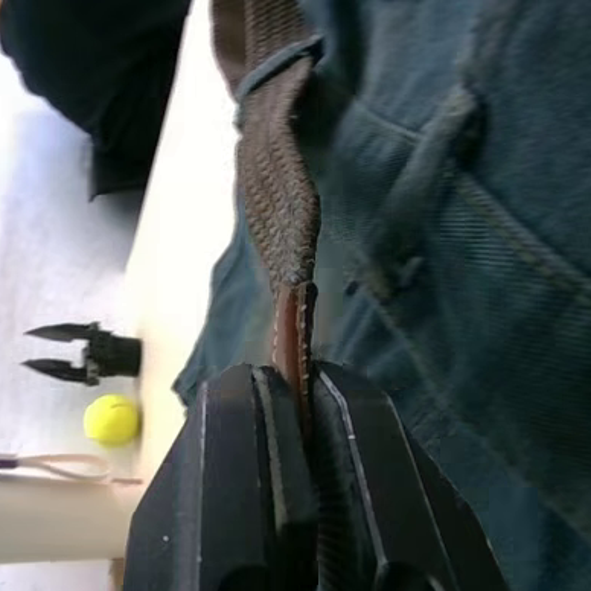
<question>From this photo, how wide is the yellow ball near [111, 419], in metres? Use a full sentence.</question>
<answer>Width-wise, the yellow ball near [111, 419] comes in at 0.066 metres.</answer>
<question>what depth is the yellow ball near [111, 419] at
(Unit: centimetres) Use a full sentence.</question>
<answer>The estimated depth of the yellow ball near [111, 419] from the camera is 70.8 centimetres.</answer>
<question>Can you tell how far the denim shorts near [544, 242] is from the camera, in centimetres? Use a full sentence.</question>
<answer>The camera is separated from the denim shorts near [544, 242] by 12.3 centimetres.</answer>
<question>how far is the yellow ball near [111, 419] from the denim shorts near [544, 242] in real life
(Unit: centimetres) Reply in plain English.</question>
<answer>Straight-line distance, the denim shorts near [544, 242] to the yellow ball near [111, 419]: 63.1 centimetres.</answer>
